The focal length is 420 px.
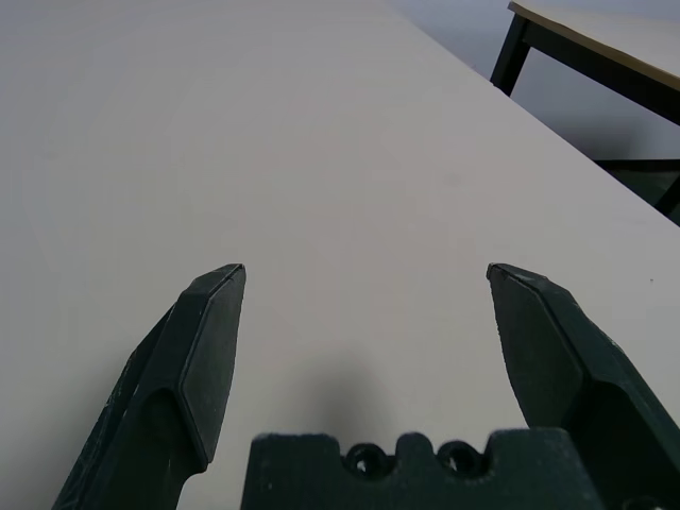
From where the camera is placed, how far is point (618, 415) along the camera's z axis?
74 millimetres

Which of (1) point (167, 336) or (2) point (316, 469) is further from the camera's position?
(1) point (167, 336)

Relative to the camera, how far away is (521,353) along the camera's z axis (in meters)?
0.102

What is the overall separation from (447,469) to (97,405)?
0.440ft

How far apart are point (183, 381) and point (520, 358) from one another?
78 mm

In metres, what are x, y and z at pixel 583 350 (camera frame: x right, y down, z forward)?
(0.049, 0.019, 0.081)

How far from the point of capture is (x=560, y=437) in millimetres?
61

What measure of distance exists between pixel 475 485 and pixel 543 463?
0.035 ft

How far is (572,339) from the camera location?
84mm

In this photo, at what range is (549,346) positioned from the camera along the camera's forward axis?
3.51 inches

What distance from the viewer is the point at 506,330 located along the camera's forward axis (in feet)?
0.365

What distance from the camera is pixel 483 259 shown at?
24.2 centimetres

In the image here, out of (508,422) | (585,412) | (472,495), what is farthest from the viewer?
(508,422)

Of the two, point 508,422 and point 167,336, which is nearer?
point 167,336

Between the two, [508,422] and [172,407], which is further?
[508,422]

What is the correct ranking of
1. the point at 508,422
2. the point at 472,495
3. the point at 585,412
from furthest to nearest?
the point at 508,422
the point at 585,412
the point at 472,495

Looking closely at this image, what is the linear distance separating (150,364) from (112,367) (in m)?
0.099

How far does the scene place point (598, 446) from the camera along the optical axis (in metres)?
0.078

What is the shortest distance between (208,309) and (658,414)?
0.085 metres

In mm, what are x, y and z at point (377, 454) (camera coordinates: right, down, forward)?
(6, 30, 62)

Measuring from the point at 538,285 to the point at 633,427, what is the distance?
0.123 feet

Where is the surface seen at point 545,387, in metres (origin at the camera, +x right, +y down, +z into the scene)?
(0.046, 0.029, 0.090)

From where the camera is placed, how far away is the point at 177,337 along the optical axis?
0.082m
